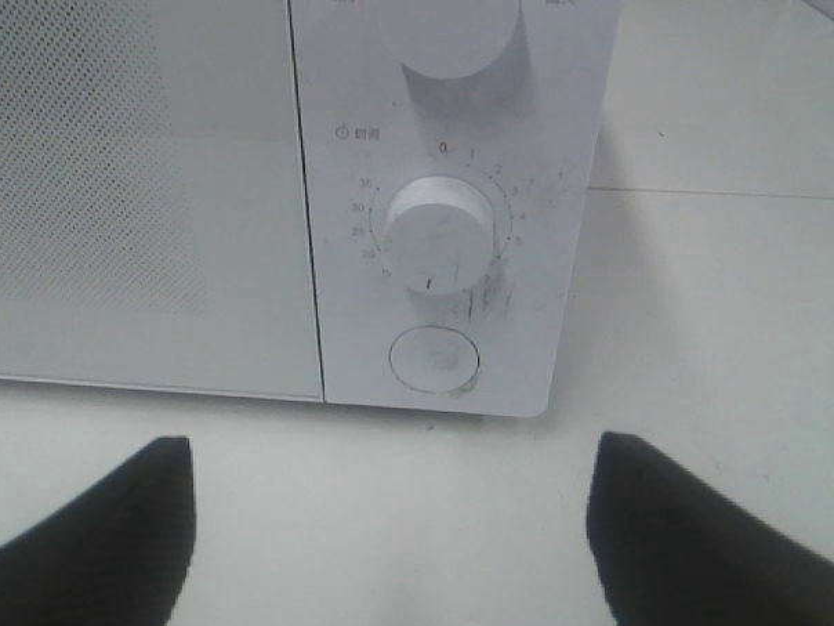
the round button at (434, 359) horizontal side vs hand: Right
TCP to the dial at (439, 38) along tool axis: 95 mm
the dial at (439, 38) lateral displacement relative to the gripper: 14 mm right
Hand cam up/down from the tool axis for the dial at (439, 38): Up
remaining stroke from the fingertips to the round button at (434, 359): 147 mm
